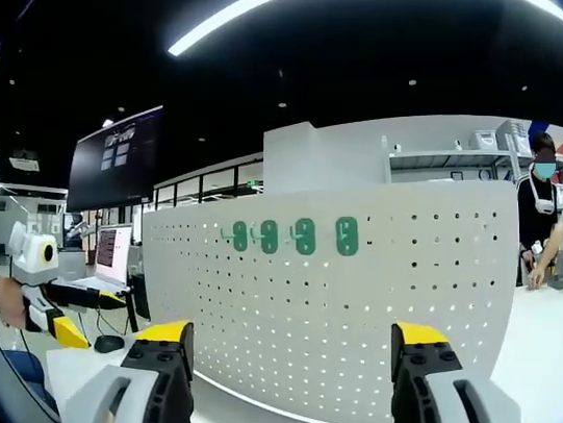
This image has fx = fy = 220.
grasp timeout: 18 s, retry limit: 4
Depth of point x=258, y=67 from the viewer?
Depth: 2.10 meters.

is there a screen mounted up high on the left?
Yes, there is.

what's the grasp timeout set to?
The grasp timeout is set to 18 s.

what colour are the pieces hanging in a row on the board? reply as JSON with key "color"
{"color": "green"}

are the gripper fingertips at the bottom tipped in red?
No, they're yellow.

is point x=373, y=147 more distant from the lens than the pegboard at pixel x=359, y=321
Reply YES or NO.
YES.

